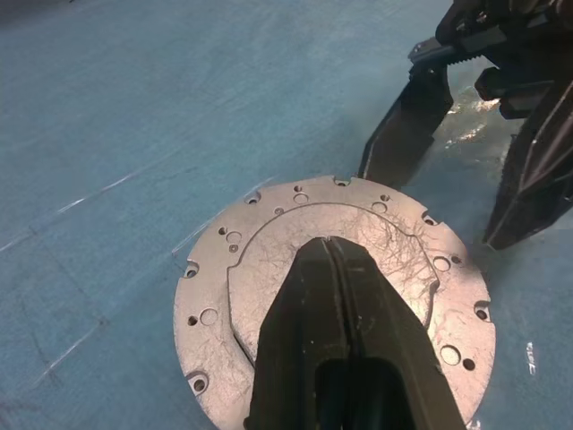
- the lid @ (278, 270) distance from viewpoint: 11.6cm.
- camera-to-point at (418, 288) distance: 11.0cm.
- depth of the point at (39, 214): 18.5cm.
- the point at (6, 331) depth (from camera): 14.7cm.
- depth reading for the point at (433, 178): 18.3cm.
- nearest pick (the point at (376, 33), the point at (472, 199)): The point at (472, 199).
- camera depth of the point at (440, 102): 17.0cm.
